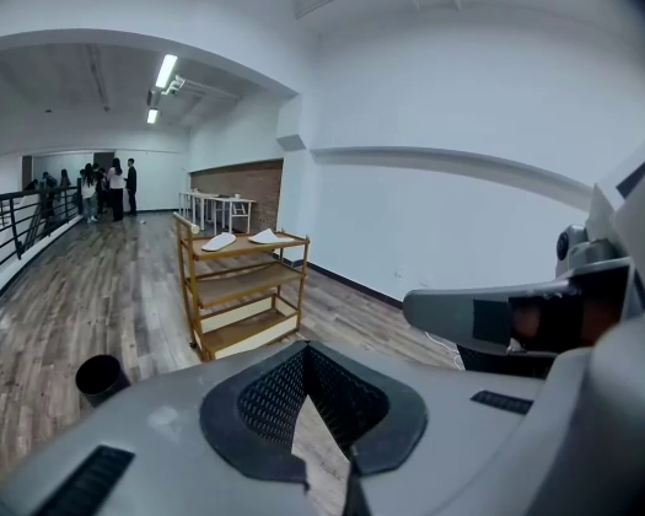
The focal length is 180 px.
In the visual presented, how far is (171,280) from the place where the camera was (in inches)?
60.52

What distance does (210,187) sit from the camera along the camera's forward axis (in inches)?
162.11

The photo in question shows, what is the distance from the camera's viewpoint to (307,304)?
65.57 inches

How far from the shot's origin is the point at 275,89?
5.254 feet

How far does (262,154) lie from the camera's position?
8.487 feet

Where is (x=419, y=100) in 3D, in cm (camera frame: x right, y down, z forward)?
(86.6, -133.9, 122.0)

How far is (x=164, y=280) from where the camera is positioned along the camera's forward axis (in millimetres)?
1498

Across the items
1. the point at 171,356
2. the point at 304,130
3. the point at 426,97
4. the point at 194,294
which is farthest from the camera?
the point at 304,130

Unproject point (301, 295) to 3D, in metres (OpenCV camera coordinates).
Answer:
(-0.138, 0.254, 1.236)

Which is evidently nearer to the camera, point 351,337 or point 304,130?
point 351,337

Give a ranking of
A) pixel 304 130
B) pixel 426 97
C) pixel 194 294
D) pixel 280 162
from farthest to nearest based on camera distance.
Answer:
pixel 280 162
pixel 304 130
pixel 426 97
pixel 194 294

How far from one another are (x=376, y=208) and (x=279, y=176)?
1.60 meters

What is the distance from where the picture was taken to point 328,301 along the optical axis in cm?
176.3

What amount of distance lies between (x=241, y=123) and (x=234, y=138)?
1.111 ft

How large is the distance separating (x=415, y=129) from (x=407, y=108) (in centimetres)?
22.3

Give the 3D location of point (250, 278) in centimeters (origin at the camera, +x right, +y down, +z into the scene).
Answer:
(-41.8, 12.0, 102.4)

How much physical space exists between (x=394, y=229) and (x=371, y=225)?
24.5 cm

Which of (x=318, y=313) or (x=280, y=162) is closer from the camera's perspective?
(x=318, y=313)

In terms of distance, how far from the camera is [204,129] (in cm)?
383.2

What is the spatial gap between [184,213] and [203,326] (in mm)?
4834

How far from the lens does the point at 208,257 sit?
64.0cm

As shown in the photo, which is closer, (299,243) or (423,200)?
(299,243)

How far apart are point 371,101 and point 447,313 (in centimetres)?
210.4
